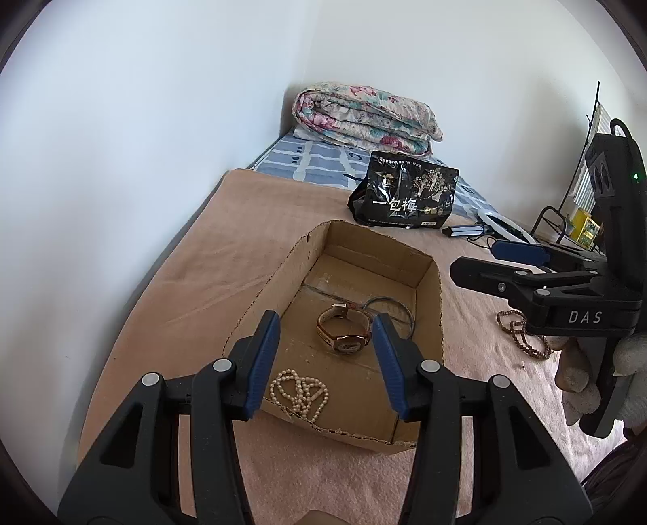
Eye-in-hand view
Weighing the point at column 231, row 110 against the open cardboard box located at column 429, row 267 for camera distance, the nearer is the open cardboard box located at column 429, row 267.
Going straight from the point at column 231, row 110 to the open cardboard box located at column 429, row 267 covers 506 millimetres.
The range from the camera to the point at column 339, row 118 is 1035 millimetres.
The point at column 229, row 146 lies at roughly 517 millimetres from the camera.
The scene depth at the point at column 451, row 185 is 504 millimetres.
Of the two, the point at column 120, row 255 and the point at column 278, row 100, the one nearest the camera is the point at column 120, row 255.
The point at column 371, row 63 is at a depth of 1217 millimetres.
